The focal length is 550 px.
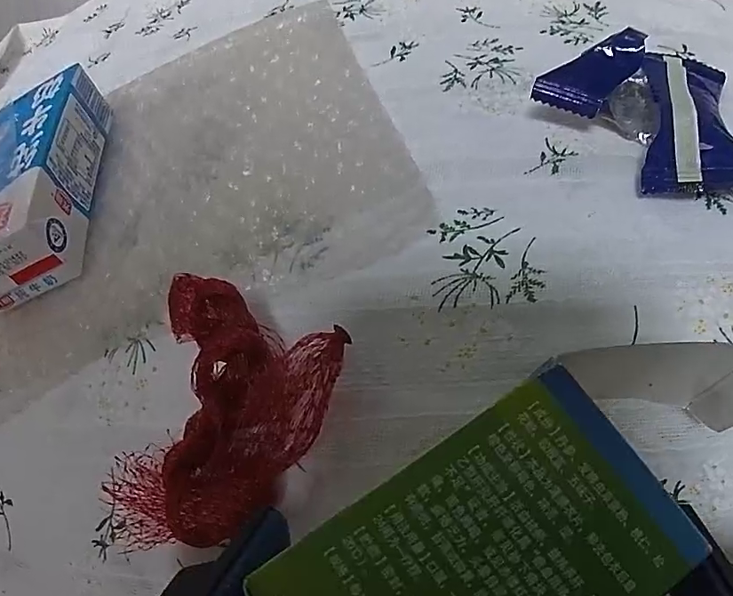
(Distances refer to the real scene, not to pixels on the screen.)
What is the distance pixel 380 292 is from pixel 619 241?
83 millimetres

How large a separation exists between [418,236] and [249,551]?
124mm

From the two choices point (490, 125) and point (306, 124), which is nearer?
point (490, 125)

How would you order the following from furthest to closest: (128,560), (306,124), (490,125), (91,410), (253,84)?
(253,84) → (306,124) → (490,125) → (91,410) → (128,560)

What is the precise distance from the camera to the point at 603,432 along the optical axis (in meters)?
0.086

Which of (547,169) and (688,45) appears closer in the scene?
(547,169)

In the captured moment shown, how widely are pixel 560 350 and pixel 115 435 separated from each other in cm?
15.4

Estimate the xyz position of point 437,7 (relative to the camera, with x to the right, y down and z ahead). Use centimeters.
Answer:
(3.1, -15.9, 26.8)

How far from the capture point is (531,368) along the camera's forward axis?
157mm

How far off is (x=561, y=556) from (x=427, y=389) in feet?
0.278

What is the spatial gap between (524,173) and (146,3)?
351 millimetres

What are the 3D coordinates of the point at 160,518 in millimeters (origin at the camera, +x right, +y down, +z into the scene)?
(-63, 61, 144)

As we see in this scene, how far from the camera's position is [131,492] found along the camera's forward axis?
0.492 feet

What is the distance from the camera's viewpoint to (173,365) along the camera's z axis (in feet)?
0.608

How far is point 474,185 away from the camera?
0.197m

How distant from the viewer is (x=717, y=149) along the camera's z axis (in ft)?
0.522

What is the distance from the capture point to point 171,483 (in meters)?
0.145

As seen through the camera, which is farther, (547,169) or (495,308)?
(547,169)

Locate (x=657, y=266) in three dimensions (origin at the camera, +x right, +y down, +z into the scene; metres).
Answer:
(0.096, -0.013, 0.164)

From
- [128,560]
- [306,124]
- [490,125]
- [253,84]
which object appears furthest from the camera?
[253,84]

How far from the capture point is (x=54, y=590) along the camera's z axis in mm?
155

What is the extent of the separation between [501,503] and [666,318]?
0.341 feet

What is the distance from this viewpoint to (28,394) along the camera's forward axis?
199mm
